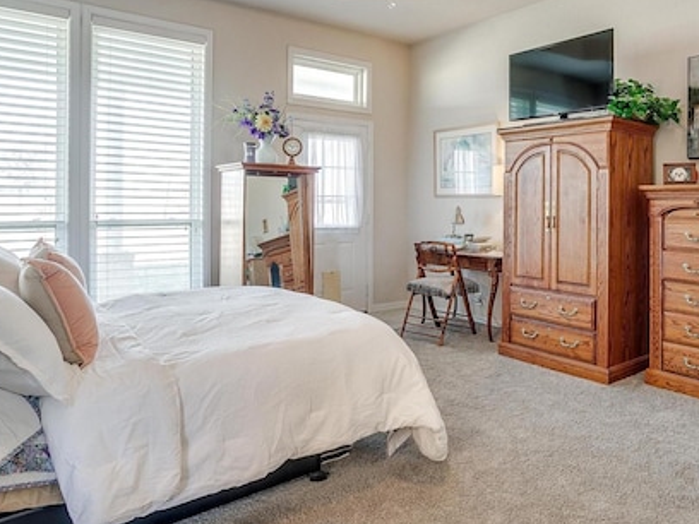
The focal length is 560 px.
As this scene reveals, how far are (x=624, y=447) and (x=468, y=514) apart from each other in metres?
0.99

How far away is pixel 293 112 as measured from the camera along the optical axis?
208 inches

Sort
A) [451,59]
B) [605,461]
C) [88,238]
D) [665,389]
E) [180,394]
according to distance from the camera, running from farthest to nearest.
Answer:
[451,59] > [88,238] > [665,389] > [605,461] > [180,394]

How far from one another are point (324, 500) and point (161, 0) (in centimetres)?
408

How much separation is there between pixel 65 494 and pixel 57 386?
31 cm

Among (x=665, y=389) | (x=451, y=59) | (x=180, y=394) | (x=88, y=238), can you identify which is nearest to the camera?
(x=180, y=394)

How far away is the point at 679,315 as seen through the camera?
324 cm

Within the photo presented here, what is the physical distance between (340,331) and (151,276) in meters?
2.82

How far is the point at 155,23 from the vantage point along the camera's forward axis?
15.0ft

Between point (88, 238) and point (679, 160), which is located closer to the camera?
point (679, 160)

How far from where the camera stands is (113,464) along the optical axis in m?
1.79

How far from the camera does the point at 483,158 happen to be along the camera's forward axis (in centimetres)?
509

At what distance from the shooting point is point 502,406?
3.18 metres

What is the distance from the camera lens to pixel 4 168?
412cm

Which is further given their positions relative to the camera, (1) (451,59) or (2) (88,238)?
(1) (451,59)

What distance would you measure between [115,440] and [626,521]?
5.73ft

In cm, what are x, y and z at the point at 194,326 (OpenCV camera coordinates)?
(-64, 26, 249)

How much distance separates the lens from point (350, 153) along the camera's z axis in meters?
5.68

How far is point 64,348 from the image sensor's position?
200 centimetres

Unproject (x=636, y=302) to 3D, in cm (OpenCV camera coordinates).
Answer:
(198, 28, 370)

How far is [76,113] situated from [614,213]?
390 cm

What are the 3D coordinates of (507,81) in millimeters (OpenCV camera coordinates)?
(1432, -1630, 4830)

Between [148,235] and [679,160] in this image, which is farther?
[148,235]
